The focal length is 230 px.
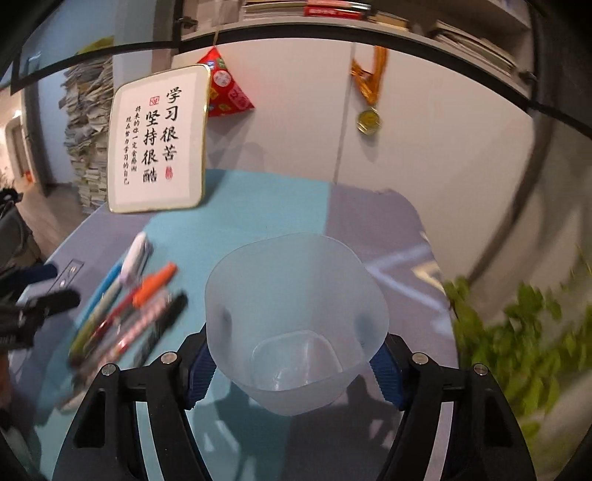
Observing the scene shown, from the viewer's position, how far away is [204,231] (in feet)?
0.92

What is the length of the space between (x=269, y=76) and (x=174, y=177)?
1.190 feet

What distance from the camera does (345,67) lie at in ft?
1.24

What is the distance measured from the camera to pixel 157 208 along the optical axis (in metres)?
0.31

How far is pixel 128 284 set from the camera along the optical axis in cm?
19.3

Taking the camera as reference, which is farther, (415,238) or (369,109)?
(369,109)

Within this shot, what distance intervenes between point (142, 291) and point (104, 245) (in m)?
0.15

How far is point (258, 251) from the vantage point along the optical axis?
119mm

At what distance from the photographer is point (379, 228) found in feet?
1.02

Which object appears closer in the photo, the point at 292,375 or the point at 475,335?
the point at 292,375

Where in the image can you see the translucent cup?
[296,318]

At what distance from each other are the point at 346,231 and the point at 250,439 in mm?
261

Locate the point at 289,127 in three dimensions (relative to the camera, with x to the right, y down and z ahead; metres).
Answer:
(-0.013, -0.316, 0.514)

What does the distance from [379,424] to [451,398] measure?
0.11 metres

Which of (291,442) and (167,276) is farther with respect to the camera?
(167,276)

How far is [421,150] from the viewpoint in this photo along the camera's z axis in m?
0.45

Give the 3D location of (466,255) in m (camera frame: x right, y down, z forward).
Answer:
(0.562, 0.010, 0.588)

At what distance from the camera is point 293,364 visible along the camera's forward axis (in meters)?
0.15
